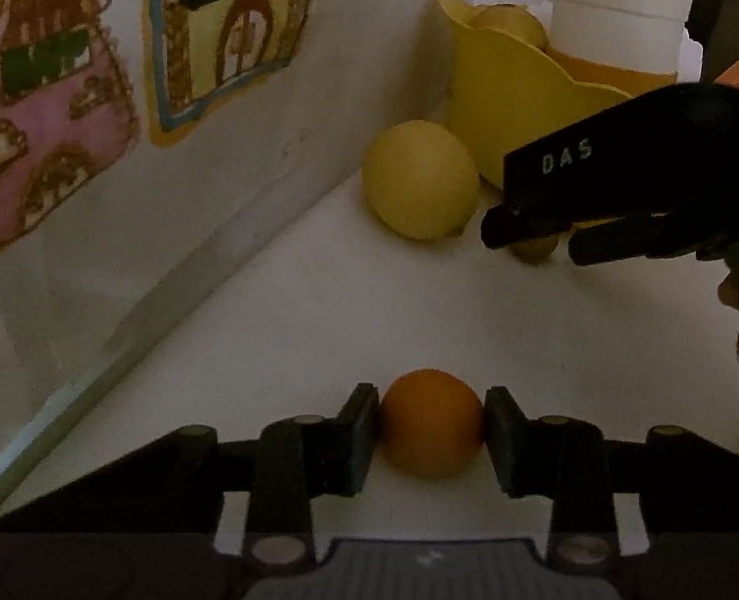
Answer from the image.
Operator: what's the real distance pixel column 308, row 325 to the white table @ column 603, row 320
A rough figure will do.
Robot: ~140 mm
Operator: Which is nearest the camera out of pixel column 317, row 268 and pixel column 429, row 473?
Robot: That would be pixel column 429, row 473.
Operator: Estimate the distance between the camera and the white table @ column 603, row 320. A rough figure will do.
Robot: Roughly 233 mm from the viewpoint.
